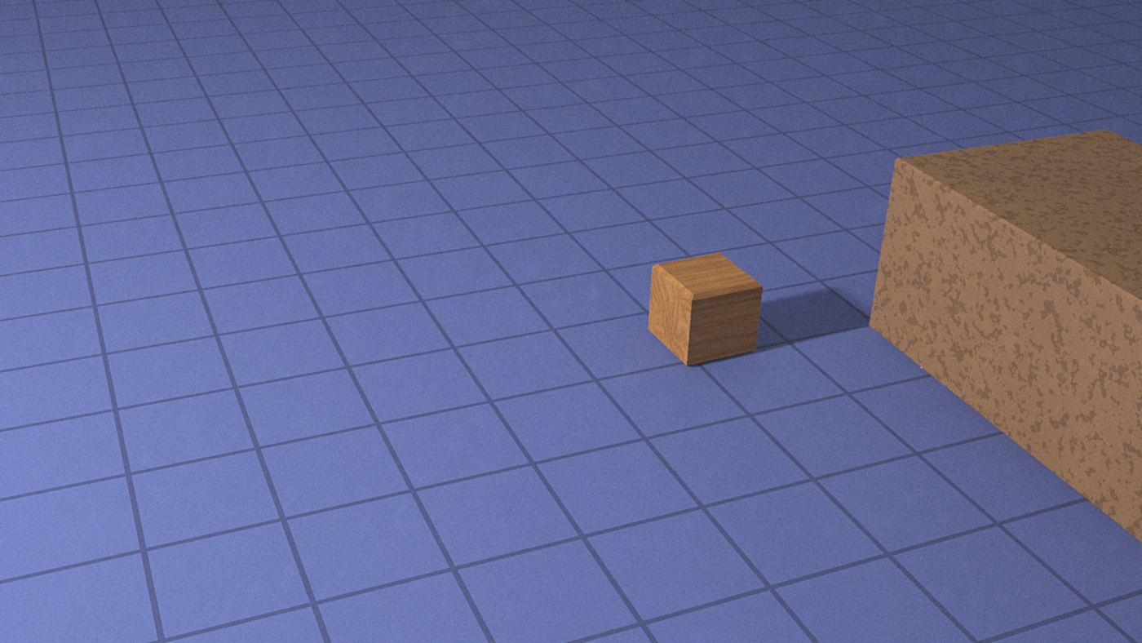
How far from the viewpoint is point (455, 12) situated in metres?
0.821

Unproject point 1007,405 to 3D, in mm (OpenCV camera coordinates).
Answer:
(136, 26, 392)

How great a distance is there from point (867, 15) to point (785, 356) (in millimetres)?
474

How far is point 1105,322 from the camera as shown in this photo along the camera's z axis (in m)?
0.348

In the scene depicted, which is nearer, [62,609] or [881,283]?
[62,609]

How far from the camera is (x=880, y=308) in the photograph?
1.467 ft

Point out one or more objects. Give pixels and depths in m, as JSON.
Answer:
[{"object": "cube", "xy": [704, 308], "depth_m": 0.418}]

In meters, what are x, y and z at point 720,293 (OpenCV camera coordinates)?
(0.050, -0.009, 0.418)

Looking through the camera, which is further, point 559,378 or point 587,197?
point 587,197

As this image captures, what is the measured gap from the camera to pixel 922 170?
0.415 metres

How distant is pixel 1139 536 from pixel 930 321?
10.1 cm

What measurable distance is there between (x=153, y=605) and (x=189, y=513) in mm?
38

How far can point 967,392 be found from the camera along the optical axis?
409mm

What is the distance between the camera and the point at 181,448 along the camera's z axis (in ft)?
1.240

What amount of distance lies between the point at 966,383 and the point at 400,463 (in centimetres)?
18.4

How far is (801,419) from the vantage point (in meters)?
0.401

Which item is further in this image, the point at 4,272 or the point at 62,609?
the point at 4,272

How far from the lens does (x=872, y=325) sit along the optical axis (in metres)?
0.454
